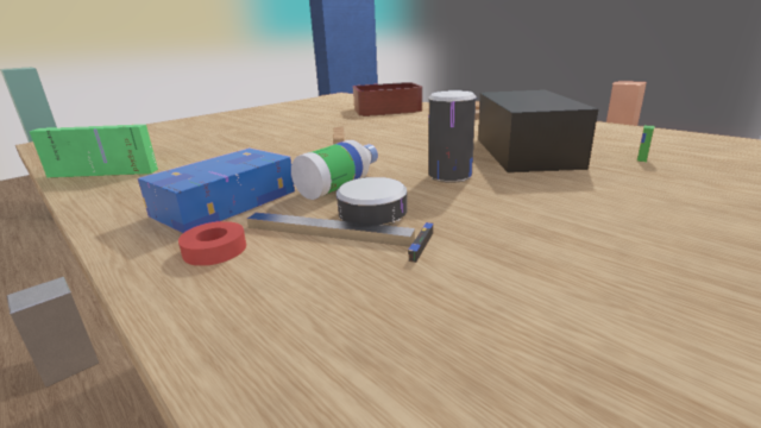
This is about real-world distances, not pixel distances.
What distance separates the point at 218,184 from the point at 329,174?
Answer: 0.14 m
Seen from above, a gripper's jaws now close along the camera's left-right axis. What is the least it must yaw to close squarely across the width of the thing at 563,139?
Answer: 1 deg
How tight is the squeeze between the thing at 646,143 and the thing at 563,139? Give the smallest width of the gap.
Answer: 0.09 m
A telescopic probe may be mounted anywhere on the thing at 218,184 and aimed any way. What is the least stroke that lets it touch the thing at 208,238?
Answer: 0.03 m
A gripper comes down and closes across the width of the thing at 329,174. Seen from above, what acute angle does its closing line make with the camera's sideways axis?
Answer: 39 deg
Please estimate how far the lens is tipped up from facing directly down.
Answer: 66 deg
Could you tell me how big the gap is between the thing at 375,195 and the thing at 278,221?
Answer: 0.01 m
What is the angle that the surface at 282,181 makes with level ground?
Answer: 90 deg
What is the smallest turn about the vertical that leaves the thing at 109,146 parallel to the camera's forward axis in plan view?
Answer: 89 deg
